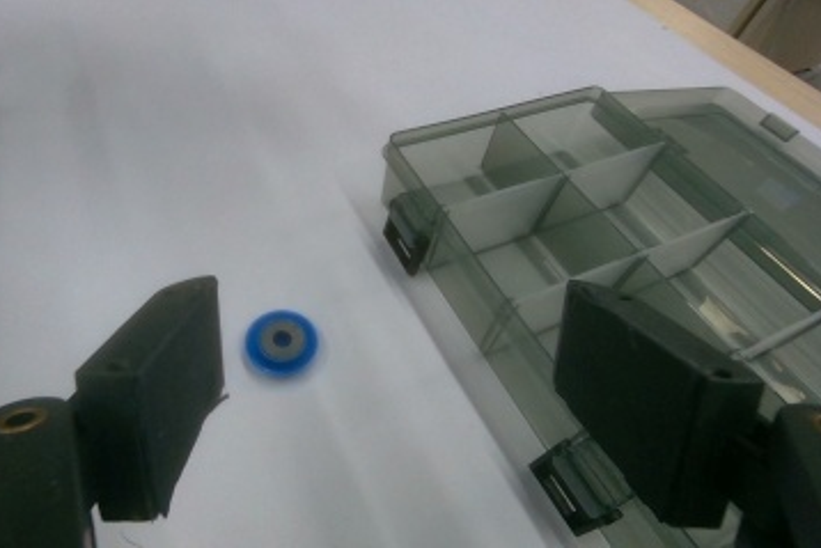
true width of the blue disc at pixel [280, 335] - 3 cm
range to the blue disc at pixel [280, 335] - 20 cm
